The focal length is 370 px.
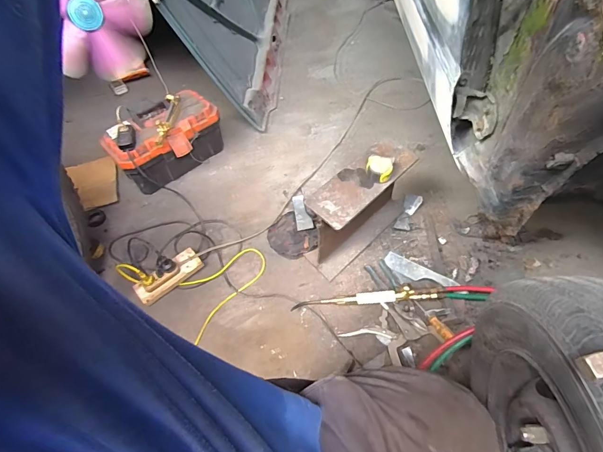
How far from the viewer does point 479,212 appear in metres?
1.171

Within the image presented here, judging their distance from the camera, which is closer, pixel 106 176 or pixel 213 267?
pixel 213 267

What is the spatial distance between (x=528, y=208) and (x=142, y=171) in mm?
1103

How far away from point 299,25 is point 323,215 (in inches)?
60.95

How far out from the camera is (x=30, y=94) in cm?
18.3

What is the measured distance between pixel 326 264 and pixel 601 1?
0.837m

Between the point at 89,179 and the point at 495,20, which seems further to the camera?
the point at 89,179

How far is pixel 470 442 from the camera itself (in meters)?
0.567

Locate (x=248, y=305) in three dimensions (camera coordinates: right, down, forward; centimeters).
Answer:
(-15.4, 23.0, 105.4)

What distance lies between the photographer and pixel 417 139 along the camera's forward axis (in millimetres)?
1431

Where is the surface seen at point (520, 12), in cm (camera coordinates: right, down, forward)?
(29.4, -28.7, 50.0)

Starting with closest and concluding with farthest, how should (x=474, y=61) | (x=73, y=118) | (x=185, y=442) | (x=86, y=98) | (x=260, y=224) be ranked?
(x=185, y=442), (x=474, y=61), (x=260, y=224), (x=73, y=118), (x=86, y=98)

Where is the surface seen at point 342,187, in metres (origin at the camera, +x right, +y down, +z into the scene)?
(0.104, -0.098, 0.950)

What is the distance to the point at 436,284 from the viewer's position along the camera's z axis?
3.302 feet

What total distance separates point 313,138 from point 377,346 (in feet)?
2.817

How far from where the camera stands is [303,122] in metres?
1.539

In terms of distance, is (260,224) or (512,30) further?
(260,224)

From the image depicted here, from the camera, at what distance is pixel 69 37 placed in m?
0.929

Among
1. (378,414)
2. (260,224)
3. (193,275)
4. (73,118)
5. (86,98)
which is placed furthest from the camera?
(86,98)

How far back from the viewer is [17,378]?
0.155 metres

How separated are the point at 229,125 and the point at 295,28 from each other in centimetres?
83.9

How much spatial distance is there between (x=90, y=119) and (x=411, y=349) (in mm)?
1556

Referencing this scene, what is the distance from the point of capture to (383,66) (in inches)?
70.61
